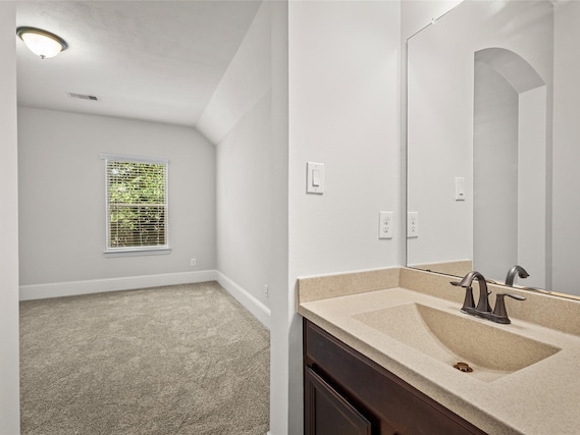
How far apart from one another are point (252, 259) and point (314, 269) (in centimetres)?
232

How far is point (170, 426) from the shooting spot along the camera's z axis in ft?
5.52

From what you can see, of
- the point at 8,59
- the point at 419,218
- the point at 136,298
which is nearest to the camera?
the point at 8,59

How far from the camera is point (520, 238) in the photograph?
1.07 meters

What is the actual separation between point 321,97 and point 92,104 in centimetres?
407

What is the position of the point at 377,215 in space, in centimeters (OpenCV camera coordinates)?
(44, -1, 145)

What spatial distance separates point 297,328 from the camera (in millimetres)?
1250

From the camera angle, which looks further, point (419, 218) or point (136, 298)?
point (136, 298)

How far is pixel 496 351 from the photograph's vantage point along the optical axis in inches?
36.7

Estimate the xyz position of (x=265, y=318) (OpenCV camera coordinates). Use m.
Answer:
(-0.25, 1.06, 3.12)

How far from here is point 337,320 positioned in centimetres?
102

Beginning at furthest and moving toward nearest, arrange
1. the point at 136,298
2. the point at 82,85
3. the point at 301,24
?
the point at 136,298 → the point at 82,85 → the point at 301,24

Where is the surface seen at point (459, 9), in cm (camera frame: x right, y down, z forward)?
(75, -92, 128)

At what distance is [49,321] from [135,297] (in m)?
0.99

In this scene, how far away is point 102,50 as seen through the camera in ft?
9.02

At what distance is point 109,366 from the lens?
237cm

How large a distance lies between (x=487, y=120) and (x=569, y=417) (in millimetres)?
1093

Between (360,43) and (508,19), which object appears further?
(360,43)

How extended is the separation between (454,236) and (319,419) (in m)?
0.96

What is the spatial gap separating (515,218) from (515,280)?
0.77 ft

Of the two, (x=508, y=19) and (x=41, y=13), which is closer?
(x=508, y=19)

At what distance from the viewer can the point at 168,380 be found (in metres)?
2.14

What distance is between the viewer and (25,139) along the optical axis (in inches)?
164
